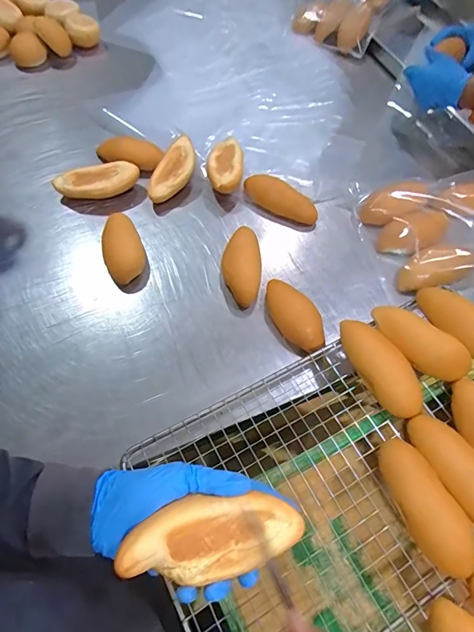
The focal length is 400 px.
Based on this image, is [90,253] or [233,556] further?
[90,253]

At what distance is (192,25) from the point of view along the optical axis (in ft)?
3.357

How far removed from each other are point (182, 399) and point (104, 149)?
0.517 m

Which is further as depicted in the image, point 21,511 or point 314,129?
point 314,129

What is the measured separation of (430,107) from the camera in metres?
0.848

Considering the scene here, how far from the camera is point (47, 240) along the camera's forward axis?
0.709 metres

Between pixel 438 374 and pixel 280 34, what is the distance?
0.966 metres

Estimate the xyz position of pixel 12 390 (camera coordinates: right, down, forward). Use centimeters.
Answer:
(-32.2, 10.7, 56.8)

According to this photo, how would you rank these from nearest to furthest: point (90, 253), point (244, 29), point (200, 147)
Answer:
point (90, 253), point (200, 147), point (244, 29)

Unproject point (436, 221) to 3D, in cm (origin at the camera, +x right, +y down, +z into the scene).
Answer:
(35.6, -16.9, 70.7)

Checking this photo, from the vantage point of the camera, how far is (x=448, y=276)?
2.110ft

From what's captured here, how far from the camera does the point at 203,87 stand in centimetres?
91.3

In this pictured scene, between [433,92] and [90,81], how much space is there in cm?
75.1

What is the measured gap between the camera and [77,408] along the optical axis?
557 millimetres

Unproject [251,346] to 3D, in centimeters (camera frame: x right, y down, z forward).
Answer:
(2.3, 4.7, 61.5)

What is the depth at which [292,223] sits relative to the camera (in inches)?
28.45

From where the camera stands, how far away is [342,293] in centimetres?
65.6

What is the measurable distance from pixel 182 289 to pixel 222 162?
0.258m

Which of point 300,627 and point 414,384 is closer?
point 300,627

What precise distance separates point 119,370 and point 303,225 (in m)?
0.408

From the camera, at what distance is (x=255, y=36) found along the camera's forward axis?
1010 mm

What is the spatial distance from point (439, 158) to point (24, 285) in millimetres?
836

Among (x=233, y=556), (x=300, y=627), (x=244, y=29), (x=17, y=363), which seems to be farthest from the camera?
(x=244, y=29)
